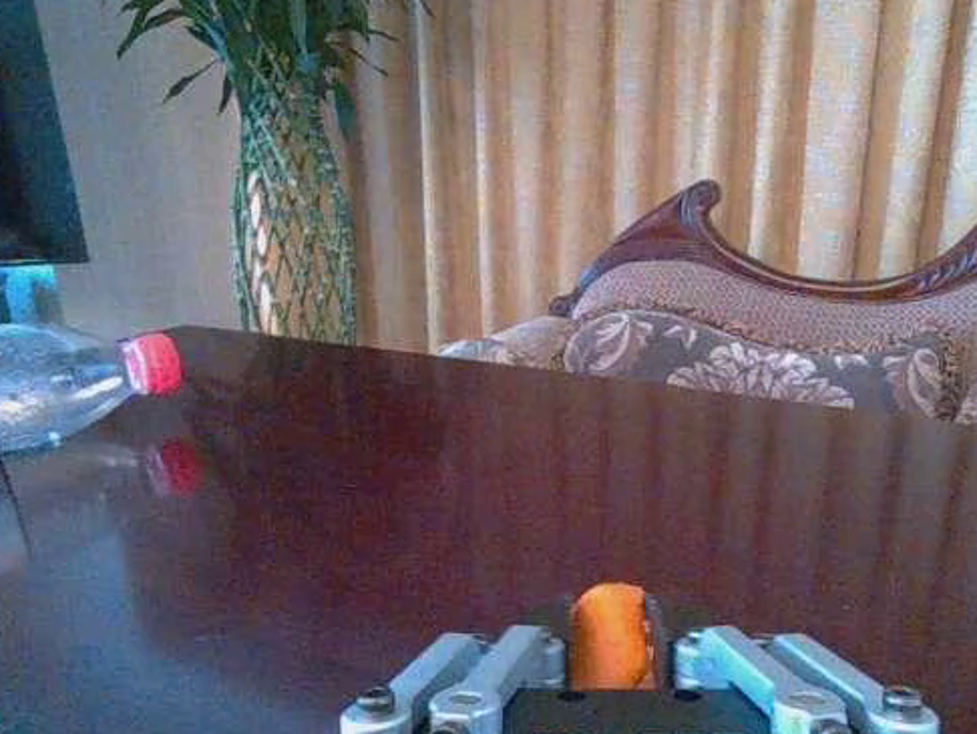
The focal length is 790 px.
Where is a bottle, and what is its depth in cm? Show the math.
Location: (21, 385)
Endpoints: (49, 326), (62, 438)
Size in pixels = √((62 − 49)² + (438 − 326)²) = 113 px
True size ≈ 5.7 cm
Depth = focal length × true size / size in pixels = 790 × 5.7 / 113 = 39.8 cm
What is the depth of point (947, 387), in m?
1.329
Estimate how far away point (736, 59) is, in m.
1.984
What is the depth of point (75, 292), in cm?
229.1
